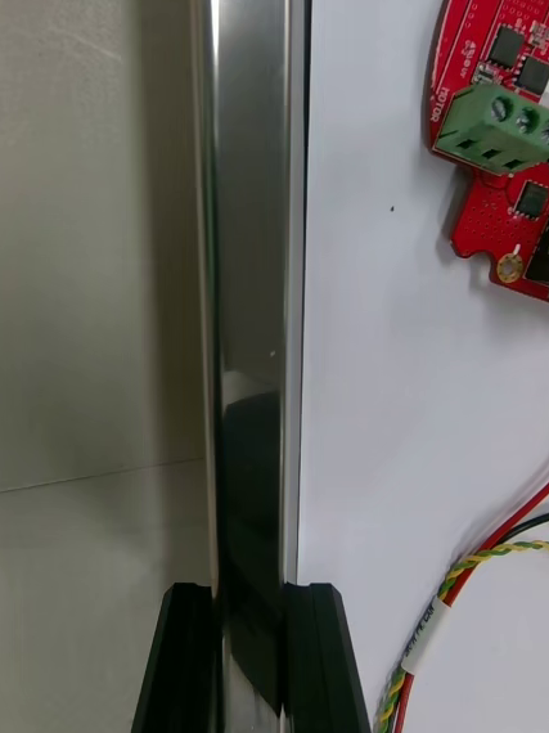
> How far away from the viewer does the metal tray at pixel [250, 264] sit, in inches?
2.8 inches
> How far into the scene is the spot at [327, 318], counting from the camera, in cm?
10.7 centimetres
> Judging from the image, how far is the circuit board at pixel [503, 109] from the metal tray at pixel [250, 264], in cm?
5.3 centimetres
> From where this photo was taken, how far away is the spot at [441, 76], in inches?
3.7 inches
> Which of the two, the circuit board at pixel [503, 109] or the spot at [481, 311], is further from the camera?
The spot at [481, 311]
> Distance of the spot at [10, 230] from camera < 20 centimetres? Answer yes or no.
Yes
